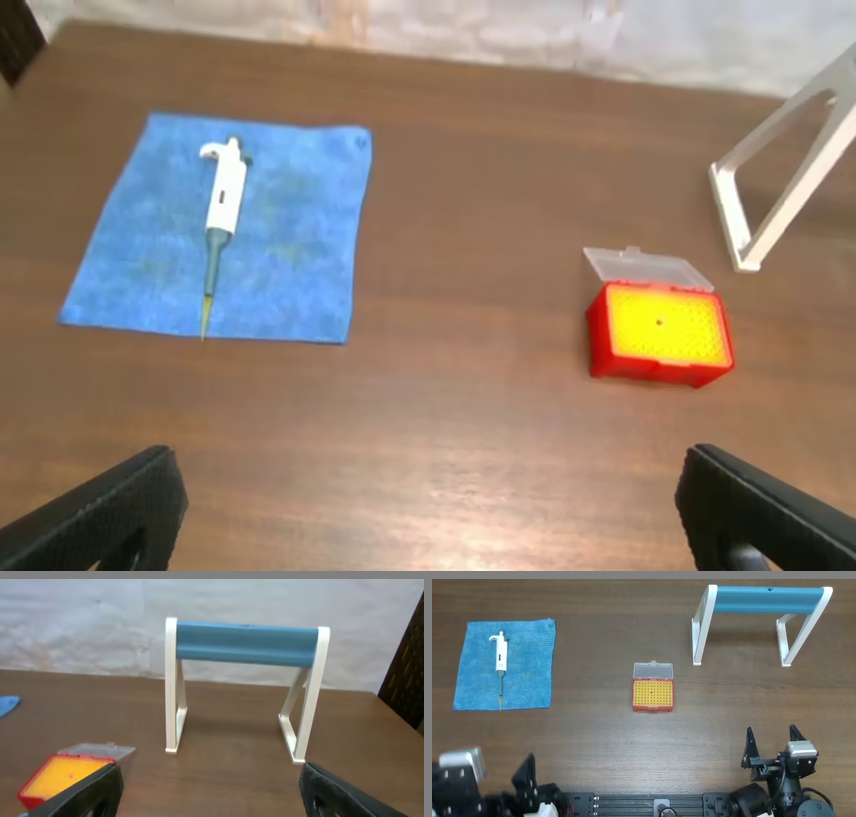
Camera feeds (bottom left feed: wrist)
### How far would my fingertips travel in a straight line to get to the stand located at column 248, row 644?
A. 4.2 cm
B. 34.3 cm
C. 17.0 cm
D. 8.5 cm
B

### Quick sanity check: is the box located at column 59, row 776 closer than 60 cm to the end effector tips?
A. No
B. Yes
B

